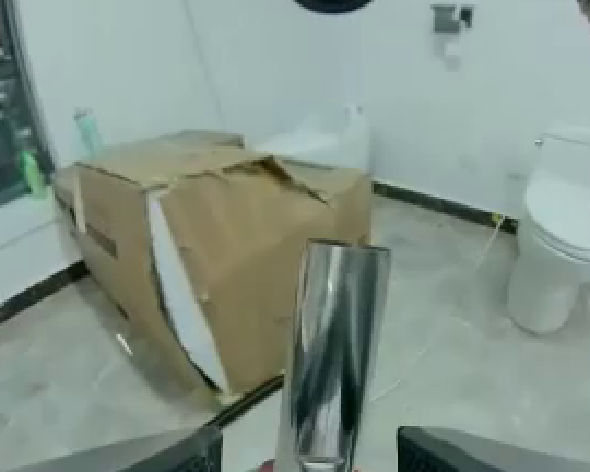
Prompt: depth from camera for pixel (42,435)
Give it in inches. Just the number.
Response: 30.3

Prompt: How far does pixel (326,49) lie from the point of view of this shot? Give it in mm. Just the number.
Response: 1860

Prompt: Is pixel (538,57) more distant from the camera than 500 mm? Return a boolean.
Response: True

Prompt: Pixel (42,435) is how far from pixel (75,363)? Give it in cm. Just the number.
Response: 30.4

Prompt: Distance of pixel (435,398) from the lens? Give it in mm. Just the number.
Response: 829

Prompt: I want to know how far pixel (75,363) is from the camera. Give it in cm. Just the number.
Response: 103.8

